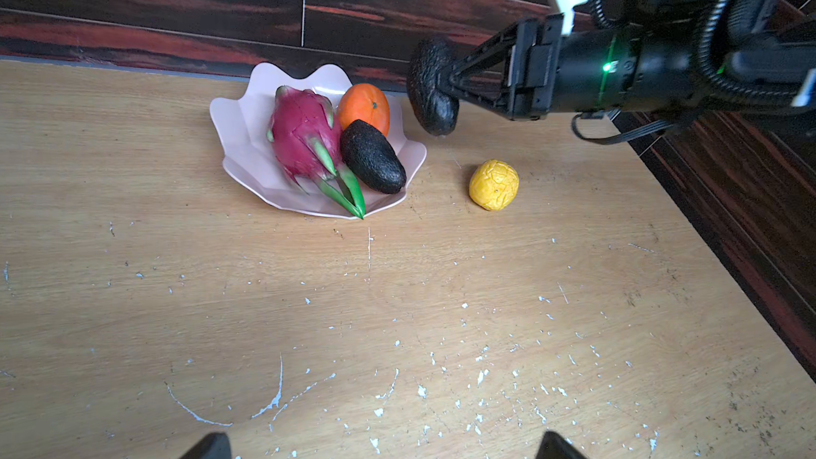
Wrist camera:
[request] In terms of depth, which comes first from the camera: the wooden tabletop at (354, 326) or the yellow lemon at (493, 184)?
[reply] wooden tabletop
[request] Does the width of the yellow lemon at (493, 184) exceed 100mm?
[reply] no
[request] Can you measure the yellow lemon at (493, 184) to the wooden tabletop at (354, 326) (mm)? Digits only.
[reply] 269
